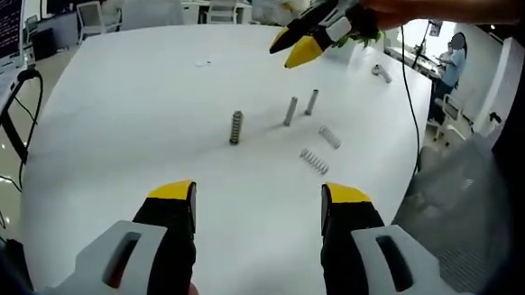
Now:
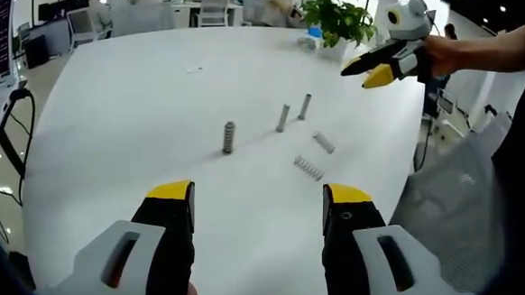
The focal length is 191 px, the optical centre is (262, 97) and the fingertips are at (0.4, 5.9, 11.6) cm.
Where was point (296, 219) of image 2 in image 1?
[297, 215]
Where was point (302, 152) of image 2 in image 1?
[308, 146]
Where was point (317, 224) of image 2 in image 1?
[317, 222]
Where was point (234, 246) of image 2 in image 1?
[236, 240]
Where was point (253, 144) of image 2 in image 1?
[259, 136]
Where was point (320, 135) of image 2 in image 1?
[327, 130]
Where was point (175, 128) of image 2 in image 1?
[182, 118]
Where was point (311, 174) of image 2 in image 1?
[316, 167]
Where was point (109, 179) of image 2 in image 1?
[113, 167]
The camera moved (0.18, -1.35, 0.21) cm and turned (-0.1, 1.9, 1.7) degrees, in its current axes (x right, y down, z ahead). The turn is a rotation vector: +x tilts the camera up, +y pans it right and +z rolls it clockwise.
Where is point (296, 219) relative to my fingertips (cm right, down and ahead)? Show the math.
Match in image 1: (297, 215)
Lens distortion: too large to triangulate
Depth ≈ 20.7 cm
Right of the camera ≈ 4.4 cm
Down from the camera ≈ 15.7 cm
From the fingertips = (right, down, depth) − fingertips = (4.4, 15.7, 20.7) − (0.4, 5.9, 11.6) = (4.0, 9.8, 9.1) cm
Between the fingers? no
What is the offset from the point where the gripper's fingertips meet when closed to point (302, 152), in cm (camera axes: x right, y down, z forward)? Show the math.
Match in image 1: (308, 146)
Lens distortion: small
With the camera's turn undone = (308, 146) rotated by (0.1, -1.9, -1.7) degrees = (303, 144)
Shift in y = 144 − 152 = -8 px, too small to triangulate
Depth ≈ 32.0 cm
Right of the camera ≈ 7.1 cm
Down from the camera ≈ 9.7 cm
From the fingertips = (right, down, depth) − fingertips = (7.1, 9.7, 32.0) − (0.4, 5.9, 11.6) = (6.7, 3.8, 20.4) cm
Between the fingers? no
